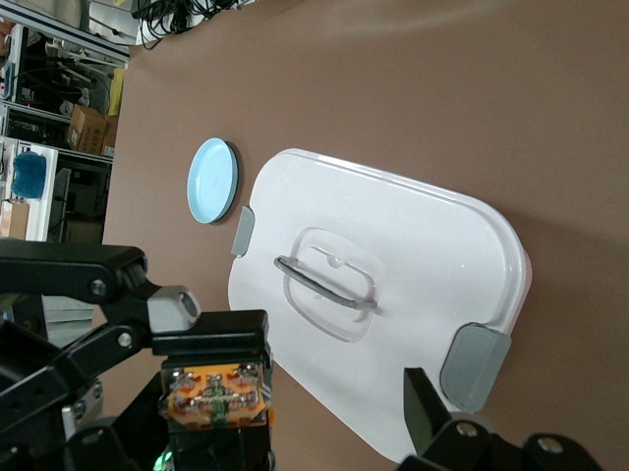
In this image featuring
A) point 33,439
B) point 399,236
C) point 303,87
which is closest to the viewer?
point 33,439

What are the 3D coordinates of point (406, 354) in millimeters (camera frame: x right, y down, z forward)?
(76, 100, 321)

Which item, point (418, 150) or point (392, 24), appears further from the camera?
point (392, 24)

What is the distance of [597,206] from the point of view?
361 mm

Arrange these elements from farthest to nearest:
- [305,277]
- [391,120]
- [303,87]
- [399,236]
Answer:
1. [303,87]
2. [391,120]
3. [305,277]
4. [399,236]

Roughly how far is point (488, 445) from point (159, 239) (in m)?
1.026

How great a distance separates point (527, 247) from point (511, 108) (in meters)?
0.157

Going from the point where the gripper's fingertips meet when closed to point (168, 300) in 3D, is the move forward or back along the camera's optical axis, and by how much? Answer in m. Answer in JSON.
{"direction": "back", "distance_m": 0.023}

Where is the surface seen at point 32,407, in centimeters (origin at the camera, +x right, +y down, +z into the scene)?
(-11.1, 6.7, 14.7)

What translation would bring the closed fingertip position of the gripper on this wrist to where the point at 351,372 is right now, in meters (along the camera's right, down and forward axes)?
(0.043, 0.068, 0.195)

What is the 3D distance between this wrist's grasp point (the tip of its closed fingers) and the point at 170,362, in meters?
0.052

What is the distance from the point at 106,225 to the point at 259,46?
2.934 ft

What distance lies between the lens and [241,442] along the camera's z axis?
136mm

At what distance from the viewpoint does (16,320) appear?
0.579 ft

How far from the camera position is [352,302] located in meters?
0.332

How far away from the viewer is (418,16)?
1.677ft

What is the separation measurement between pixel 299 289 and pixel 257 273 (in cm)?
7.0

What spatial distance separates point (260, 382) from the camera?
5.41 inches

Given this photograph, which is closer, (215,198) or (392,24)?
(392,24)

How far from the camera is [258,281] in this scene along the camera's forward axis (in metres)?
0.457

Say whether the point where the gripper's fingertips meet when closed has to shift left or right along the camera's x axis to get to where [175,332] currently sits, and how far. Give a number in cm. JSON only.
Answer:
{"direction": "left", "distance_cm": 4.2}

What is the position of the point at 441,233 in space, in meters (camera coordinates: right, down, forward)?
(0.101, -0.003, 0.306)

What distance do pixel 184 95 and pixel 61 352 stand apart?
0.945m

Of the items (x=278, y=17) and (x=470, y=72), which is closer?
(x=470, y=72)

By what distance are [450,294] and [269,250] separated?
224 millimetres

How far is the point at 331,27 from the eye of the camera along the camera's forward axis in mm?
622

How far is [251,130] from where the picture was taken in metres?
0.758
